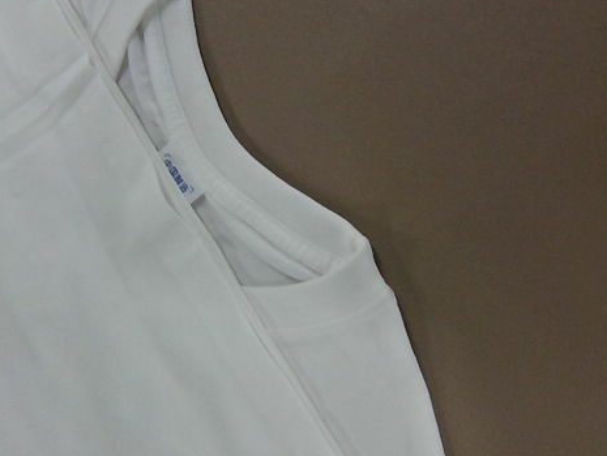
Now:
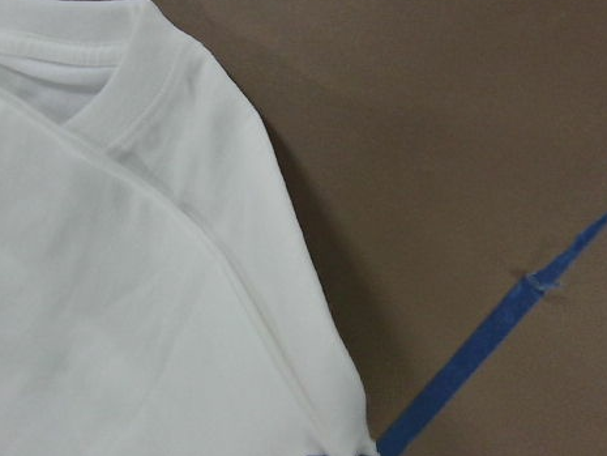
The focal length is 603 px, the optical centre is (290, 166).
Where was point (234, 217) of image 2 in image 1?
out of view
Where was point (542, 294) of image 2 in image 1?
out of view
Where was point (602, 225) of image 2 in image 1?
out of view
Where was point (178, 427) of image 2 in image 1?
out of view
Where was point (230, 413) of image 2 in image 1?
out of view
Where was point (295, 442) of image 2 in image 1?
out of view
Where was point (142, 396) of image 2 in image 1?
out of view
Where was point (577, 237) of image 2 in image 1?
out of view
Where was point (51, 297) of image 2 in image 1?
out of view
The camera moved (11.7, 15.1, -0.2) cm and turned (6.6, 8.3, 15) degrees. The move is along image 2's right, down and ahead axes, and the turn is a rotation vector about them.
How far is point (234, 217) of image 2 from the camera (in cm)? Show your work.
Match in image 1: out of view, so can't triangulate
Estimated depth ≈ 21.1 cm
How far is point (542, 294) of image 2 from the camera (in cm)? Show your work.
Match in image 1: out of view, so can't triangulate
Estimated depth ≈ 22.7 cm
